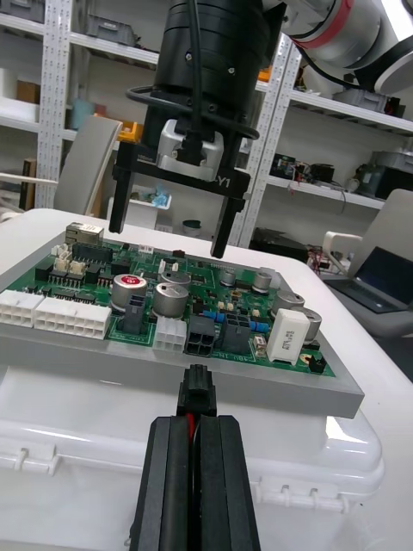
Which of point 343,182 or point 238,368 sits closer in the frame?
point 238,368

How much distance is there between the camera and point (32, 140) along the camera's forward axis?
2542mm

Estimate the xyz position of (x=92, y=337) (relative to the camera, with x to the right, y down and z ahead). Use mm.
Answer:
(-51, 29, 154)

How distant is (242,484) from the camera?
8.4 cm

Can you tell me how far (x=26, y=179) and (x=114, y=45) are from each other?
1.298 metres

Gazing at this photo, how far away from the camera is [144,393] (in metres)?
0.159

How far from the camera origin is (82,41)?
6.703ft

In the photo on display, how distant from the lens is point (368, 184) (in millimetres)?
2712

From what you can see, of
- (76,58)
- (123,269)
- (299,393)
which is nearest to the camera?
(299,393)

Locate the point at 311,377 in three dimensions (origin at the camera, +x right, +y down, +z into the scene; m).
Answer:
(0.051, 0.049, 0.161)

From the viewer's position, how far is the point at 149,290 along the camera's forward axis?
0.713 feet

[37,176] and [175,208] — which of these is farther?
[175,208]

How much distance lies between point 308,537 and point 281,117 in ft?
7.922

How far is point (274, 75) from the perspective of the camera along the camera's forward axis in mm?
2136

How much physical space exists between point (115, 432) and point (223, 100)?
24.0 cm

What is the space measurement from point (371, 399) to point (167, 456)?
0.396m

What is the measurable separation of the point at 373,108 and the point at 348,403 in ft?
9.172

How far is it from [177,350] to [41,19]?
2609 mm

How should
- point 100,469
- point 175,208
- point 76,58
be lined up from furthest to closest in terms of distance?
point 175,208
point 76,58
point 100,469

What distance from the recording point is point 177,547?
0.070 meters

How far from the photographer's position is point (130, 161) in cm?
27.9

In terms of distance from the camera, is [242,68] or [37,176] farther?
[37,176]

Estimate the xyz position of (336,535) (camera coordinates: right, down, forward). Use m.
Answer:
(0.096, 0.188, 0.239)
